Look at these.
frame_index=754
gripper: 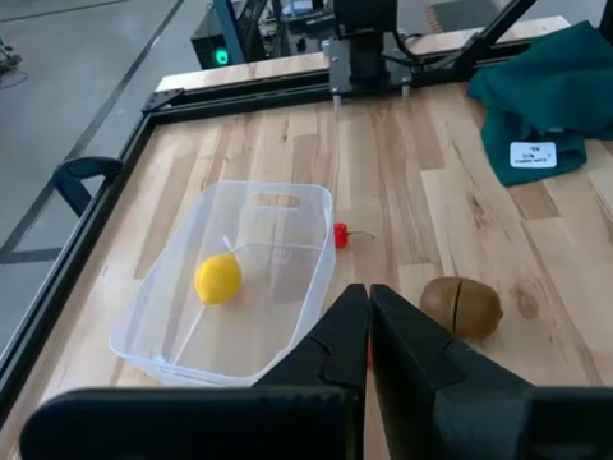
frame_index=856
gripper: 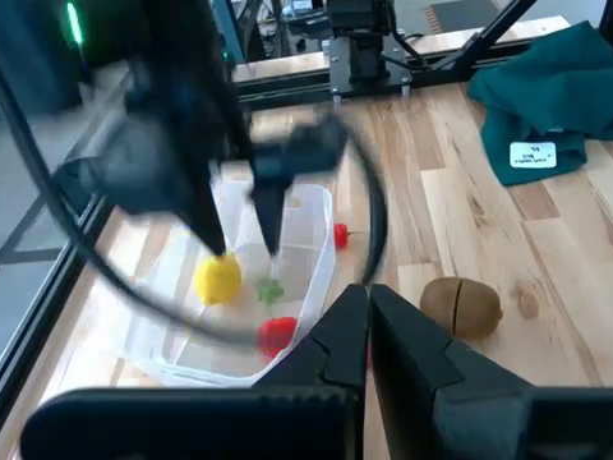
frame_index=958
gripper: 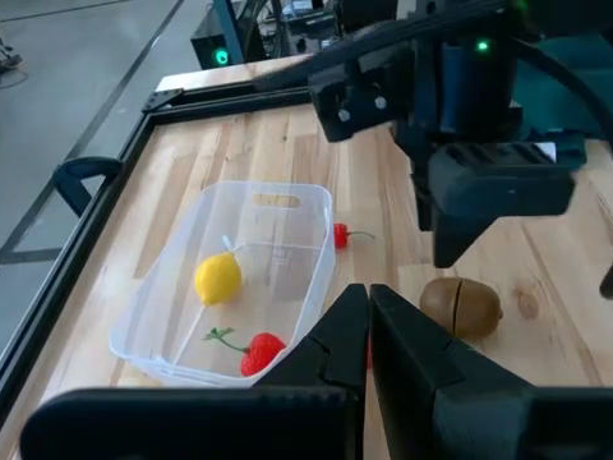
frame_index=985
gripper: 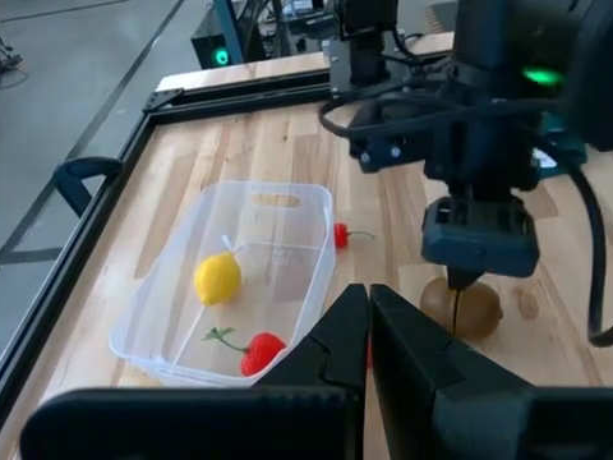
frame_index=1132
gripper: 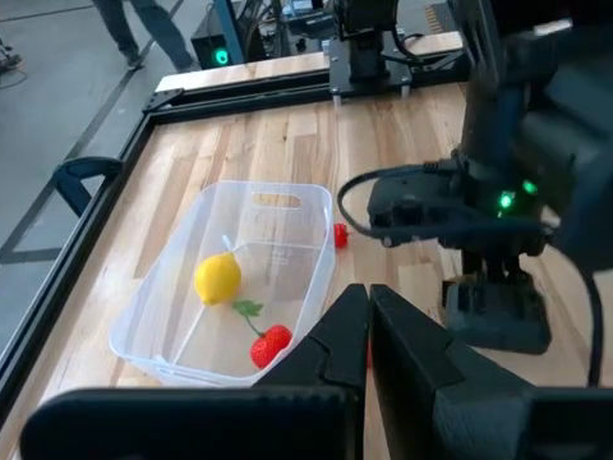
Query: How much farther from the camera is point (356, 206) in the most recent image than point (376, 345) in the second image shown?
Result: 0.404 metres
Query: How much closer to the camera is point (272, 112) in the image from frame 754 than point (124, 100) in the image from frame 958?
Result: 2.212 metres
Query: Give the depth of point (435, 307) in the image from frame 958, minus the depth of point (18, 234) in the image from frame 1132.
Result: -1.754 metres
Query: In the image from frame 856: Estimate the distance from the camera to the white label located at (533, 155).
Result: ~0.481 metres
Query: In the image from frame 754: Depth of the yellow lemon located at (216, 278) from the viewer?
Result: ~0.423 metres
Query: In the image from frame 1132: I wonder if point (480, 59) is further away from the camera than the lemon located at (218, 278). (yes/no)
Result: no
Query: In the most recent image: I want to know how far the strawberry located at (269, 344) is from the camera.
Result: ~0.377 metres
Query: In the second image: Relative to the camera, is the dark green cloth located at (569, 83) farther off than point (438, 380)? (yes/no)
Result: yes
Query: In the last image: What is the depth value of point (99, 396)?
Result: ~0.035 metres
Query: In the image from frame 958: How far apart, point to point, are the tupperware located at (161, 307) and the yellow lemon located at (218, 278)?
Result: ~0.074 metres
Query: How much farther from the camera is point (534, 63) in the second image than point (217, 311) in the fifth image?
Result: 0.083 metres
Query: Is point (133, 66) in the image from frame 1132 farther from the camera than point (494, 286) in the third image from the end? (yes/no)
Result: yes
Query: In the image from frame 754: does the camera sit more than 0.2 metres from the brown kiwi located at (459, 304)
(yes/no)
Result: yes
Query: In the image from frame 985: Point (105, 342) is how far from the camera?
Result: ~0.430 metres
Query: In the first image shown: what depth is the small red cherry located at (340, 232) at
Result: ~0.455 metres
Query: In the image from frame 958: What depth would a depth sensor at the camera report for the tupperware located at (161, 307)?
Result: ~0.443 metres
